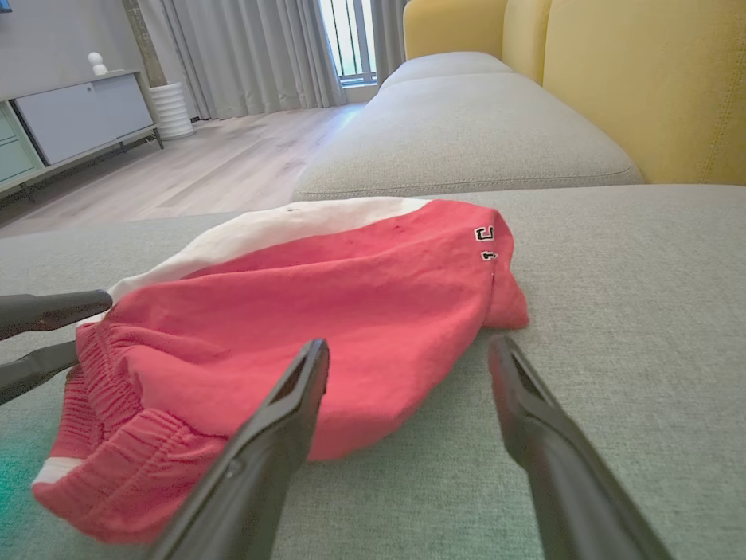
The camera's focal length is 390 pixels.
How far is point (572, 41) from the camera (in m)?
1.015
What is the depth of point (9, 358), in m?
0.245
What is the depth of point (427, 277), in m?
0.191
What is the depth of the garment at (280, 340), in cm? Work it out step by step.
Real size ≈ 23.7 cm
Edges: (57, 437), (513, 240)
Size in the image = √((513 - 57)² + (437 - 240)²) = 497 px
Depth = focal length × real size / size in the image = 390 × 23.7 / 497 = 18.6 cm
